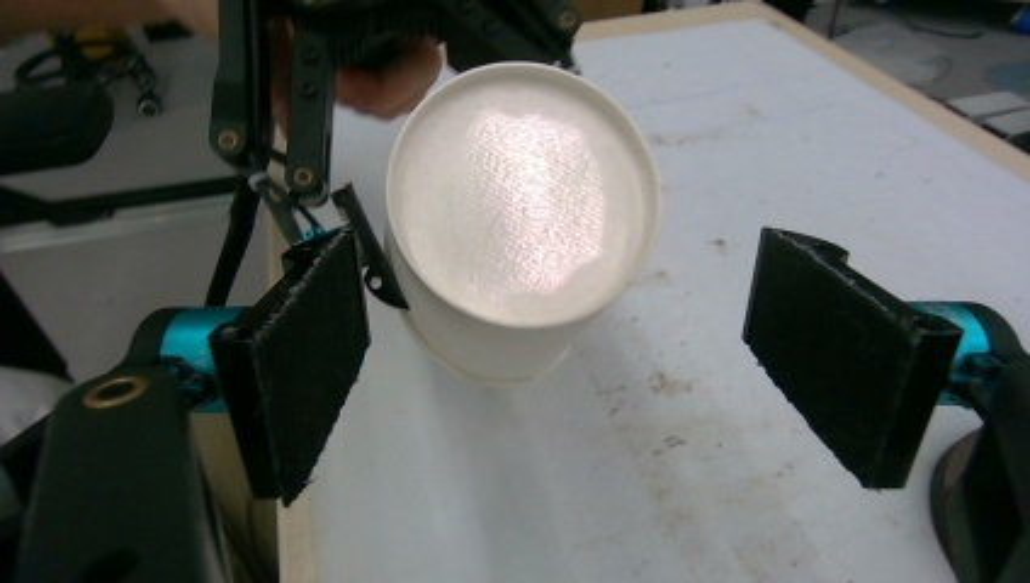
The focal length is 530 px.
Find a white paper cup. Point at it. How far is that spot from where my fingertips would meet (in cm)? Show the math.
Where the fingertips would meet: pixel (556, 321), depth ~ 11.2 cm
White paper cup: pixel (523, 200), depth ~ 13.3 cm
Forward = object depth - fingertip depth = 13.3 - 11.2 = 2.1 cm
Right of the fingertips ~ -0.7 cm
Down from the fingertips ~ -2.9 cm
Straight-line distance = sqrt(forward**2 + right**2 + down**2) = sqrt(2.1**2 + (-0.7)**2 + (-2.9)**2) = 3.6 cm
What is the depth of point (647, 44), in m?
0.534
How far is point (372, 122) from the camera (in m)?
0.434
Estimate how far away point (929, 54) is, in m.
2.062
